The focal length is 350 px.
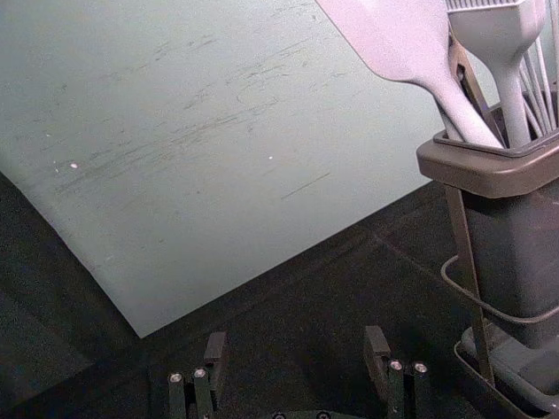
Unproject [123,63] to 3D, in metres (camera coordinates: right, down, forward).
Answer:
(-0.256, -0.241, 0.568)

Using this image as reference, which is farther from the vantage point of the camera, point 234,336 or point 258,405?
point 234,336

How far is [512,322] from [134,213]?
2.016 feet

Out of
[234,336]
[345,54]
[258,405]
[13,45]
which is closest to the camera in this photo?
[258,405]

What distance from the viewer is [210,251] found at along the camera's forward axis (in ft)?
2.375

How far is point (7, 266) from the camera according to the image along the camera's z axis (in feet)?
1.751

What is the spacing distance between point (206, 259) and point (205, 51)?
0.398 m

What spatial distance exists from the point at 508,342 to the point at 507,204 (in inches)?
4.93

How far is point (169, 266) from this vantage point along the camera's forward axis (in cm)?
70.5

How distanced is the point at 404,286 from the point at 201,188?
0.452m

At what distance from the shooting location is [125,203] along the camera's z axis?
63.9 cm

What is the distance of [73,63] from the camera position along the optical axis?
1.791 ft

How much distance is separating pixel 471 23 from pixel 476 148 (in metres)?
0.052

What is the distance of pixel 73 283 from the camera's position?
600mm

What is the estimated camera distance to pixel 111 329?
0.643 meters

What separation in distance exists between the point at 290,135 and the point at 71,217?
0.431 m

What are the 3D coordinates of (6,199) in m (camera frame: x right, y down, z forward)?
(-0.420, -0.015, 0.535)

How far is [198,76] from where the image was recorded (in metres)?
0.610

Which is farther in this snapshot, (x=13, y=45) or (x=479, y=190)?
(x=13, y=45)

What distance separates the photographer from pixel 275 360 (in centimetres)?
31.2

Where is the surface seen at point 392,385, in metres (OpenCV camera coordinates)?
(0.044, 0.069, 0.137)

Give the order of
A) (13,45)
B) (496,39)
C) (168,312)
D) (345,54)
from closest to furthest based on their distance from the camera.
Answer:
(496,39) → (13,45) → (345,54) → (168,312)

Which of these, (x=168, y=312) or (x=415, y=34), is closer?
(x=415, y=34)
